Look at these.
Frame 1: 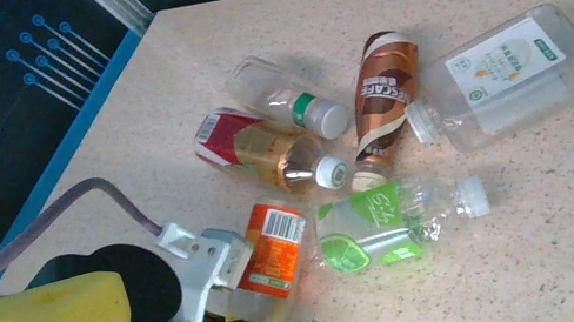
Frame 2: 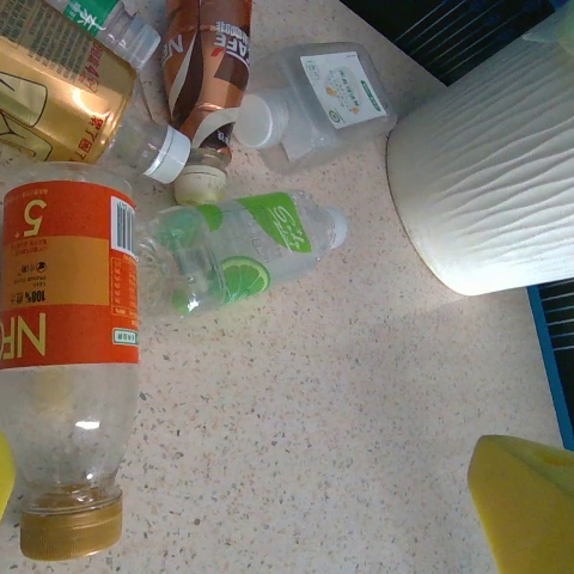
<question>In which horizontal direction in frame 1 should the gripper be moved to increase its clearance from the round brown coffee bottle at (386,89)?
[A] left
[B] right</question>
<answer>[A] left</answer>
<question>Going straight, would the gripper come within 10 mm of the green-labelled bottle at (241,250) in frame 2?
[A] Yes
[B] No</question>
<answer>[B] No</answer>
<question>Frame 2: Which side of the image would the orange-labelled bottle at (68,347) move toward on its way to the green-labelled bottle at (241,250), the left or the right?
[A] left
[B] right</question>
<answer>[B] right</answer>
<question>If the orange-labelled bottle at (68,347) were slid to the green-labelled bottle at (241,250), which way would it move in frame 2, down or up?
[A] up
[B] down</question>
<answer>[A] up</answer>
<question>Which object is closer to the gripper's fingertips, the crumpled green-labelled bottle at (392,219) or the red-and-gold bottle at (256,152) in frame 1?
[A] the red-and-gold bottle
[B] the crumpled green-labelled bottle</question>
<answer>[B] the crumpled green-labelled bottle</answer>
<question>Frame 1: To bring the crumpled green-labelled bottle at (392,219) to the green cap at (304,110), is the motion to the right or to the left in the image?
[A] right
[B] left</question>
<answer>[B] left</answer>
